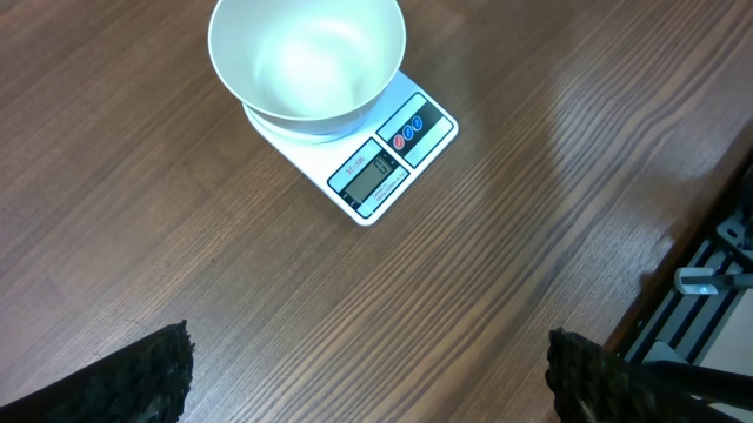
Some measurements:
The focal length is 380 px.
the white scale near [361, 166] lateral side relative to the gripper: left
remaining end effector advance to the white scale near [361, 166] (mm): 293
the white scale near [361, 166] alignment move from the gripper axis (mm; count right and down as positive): [-16, 54]
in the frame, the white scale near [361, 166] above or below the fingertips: above
